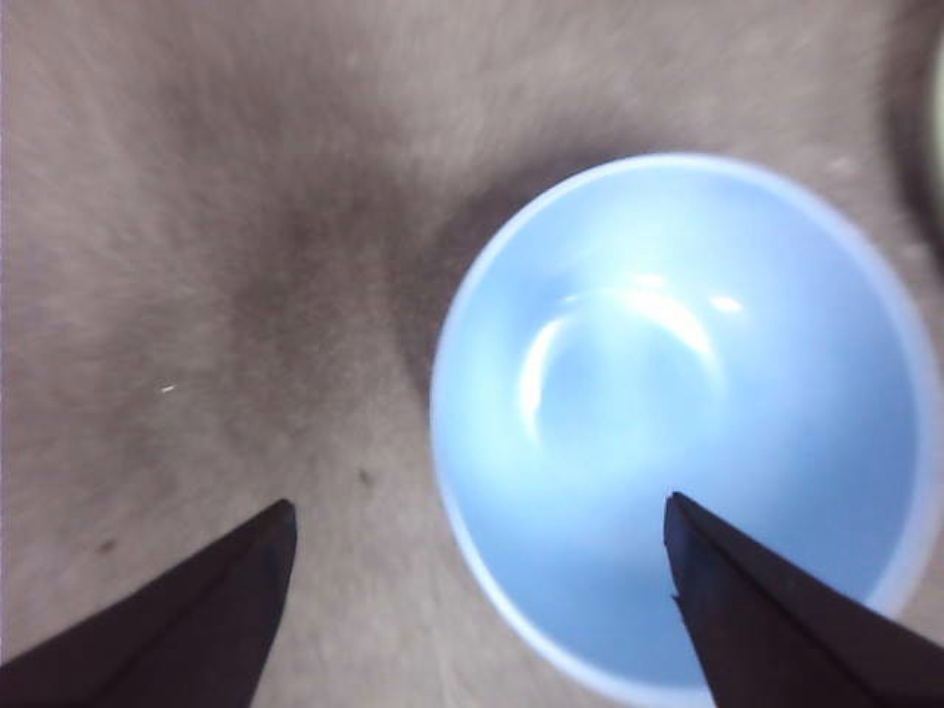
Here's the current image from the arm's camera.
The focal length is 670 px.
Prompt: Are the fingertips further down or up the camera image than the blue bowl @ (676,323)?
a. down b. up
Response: a

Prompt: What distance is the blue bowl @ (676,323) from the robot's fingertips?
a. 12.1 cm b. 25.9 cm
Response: a

